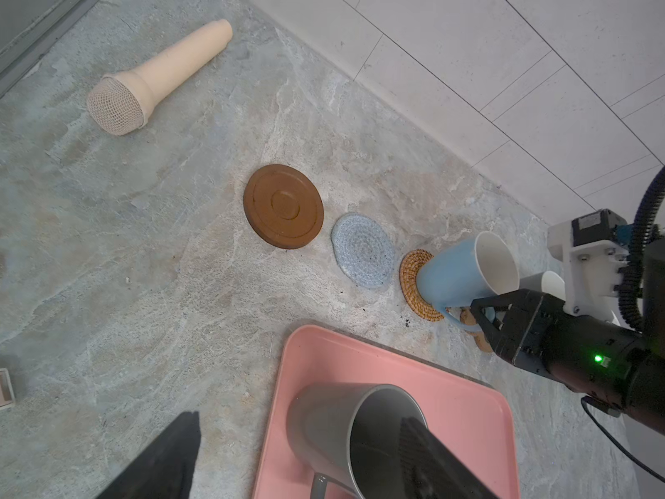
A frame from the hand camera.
The sideways direction that takes the gripper away from the light blue cup located at (454, 277) is left.
Keeping the gripper fixed, to line up with it the tan rattan coaster located at (411, 277) would have to be pushed in this view to the left.
